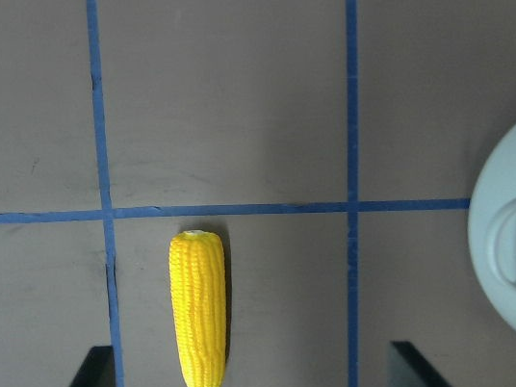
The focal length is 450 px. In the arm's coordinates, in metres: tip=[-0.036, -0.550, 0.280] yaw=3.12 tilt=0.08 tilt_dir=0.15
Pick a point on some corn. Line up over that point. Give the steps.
Corn: pixel (195, 250)
Where the gripper would land: (246, 218)
Gap right in the picture ~ -0.046 m
Gap up in the picture ~ -0.021 m
Picture right, in the arm's axes = (cos(yaw), sin(yaw)) = (cos(3.12), sin(3.12)) = (-1.000, 0.022)
Picture up, in the arm's axes = (-sin(yaw), cos(yaw)) = (-0.022, -1.000)
Move = gap right * picture right + gap up * picture up = -0.046 * (-1.000, 0.022) + (-0.021) * (-0.022, -1.000) = (0.046, 0.020) m
New position = tip + move = (-0.036, -0.550) + (0.046, 0.020) = (0.010, -0.530) m
Distance to move = sqrt(0.046**2 + 0.020**2) = 0.050 m
Already lined up (within 0.02 m)? 0.050 >= 0.02, so no
